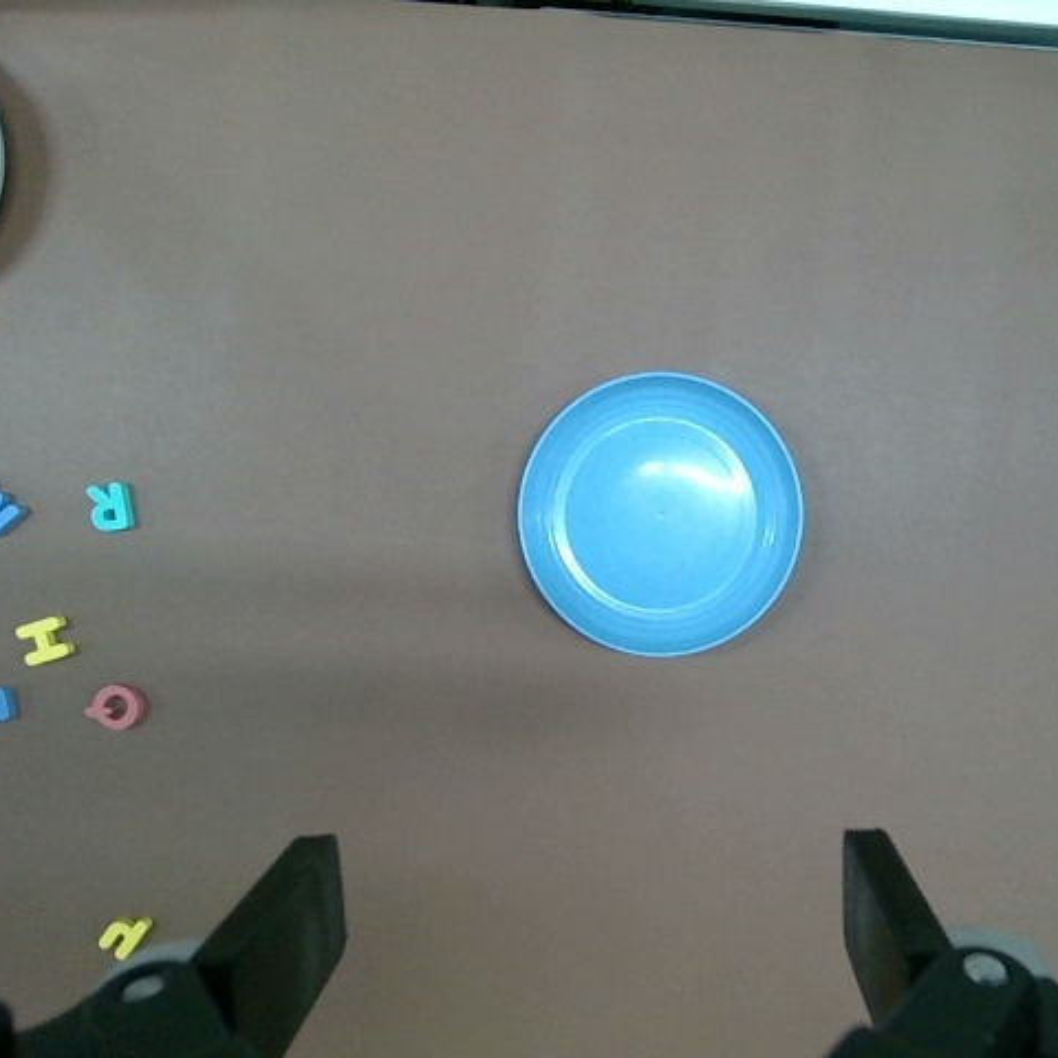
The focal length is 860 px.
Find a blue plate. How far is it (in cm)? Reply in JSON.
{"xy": [662, 494], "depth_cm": 61.0}
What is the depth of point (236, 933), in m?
0.115
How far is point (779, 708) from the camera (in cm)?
62.0
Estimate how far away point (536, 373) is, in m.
0.612
